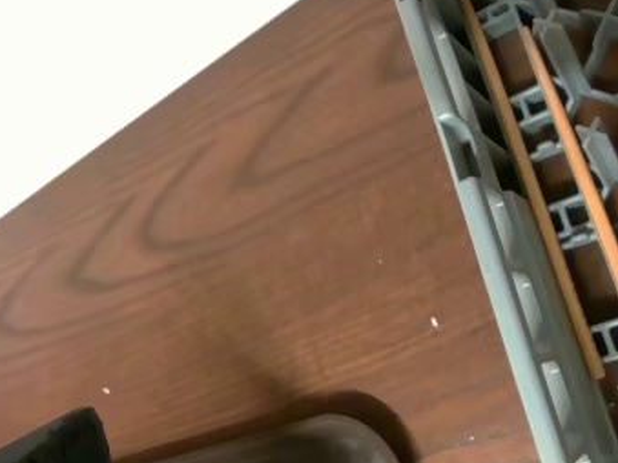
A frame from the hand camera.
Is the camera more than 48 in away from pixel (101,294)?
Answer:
no
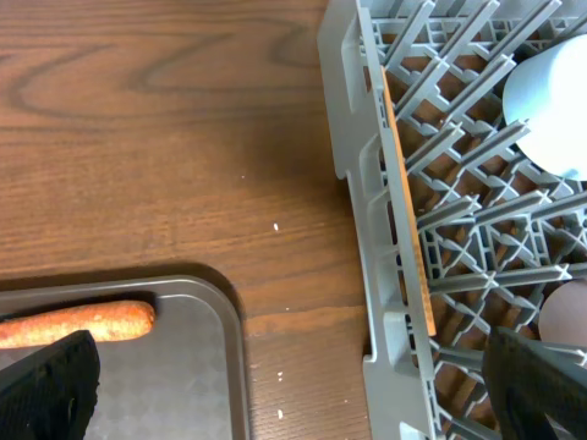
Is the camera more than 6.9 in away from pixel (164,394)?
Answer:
yes
